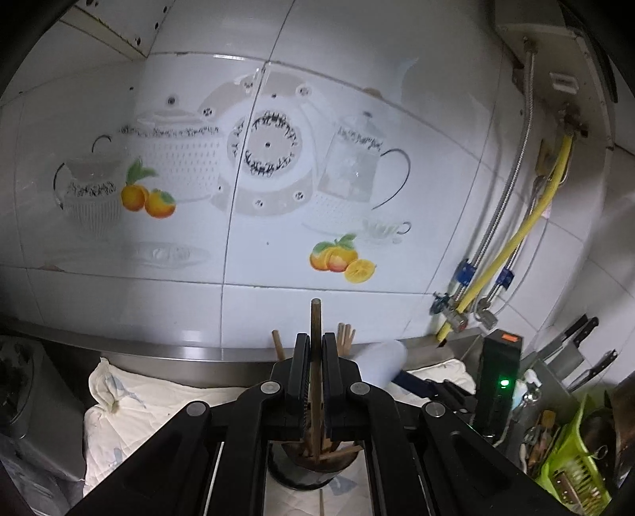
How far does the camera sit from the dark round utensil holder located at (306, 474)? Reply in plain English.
I'd estimate 21.6 centimetres.
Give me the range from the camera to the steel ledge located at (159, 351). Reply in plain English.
Around 27.6 centimetres.
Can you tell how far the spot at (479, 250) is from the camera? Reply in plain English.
34.4 centimetres, roughly.
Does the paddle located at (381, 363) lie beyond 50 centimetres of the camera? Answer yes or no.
No.
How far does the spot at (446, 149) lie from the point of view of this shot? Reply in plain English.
The spot at (446, 149) sits about 26.7 centimetres away.
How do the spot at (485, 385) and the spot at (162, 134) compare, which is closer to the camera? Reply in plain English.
That would be the spot at (485, 385).
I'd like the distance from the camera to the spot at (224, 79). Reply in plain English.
Its depth is about 15.9 centimetres.
